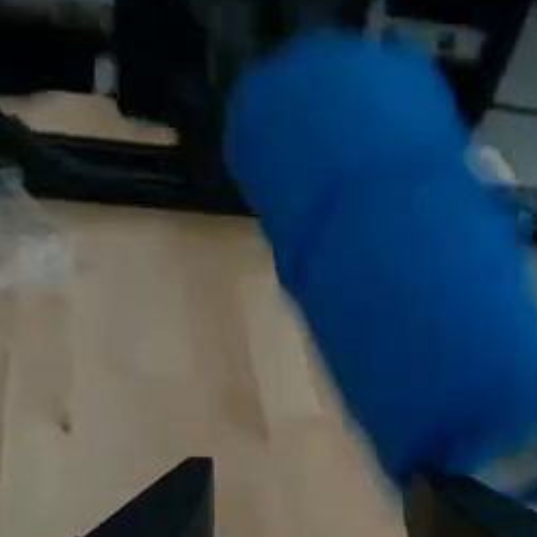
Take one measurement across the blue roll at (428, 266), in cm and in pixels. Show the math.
True size ≈ 4.5 cm
Opposite edges: (309, 329), (515, 222)
Size in the image = √((515 - 309)² + (329 - 222)²) = 232 px
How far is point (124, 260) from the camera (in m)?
0.571
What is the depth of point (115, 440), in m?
0.451
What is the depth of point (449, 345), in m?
0.113
